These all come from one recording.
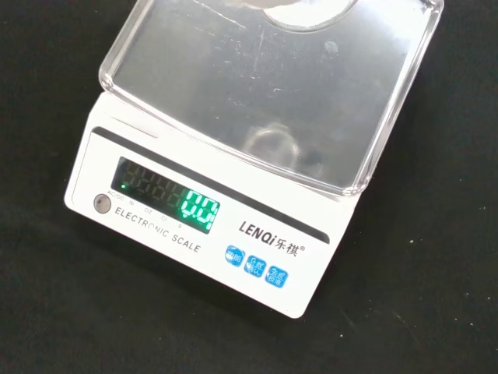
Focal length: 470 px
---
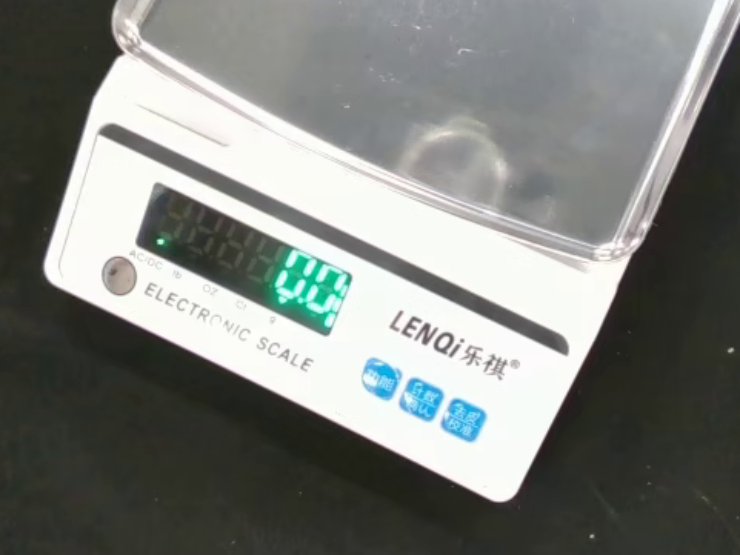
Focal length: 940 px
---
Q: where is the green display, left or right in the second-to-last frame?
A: left
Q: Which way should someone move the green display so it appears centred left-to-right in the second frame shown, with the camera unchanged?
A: right
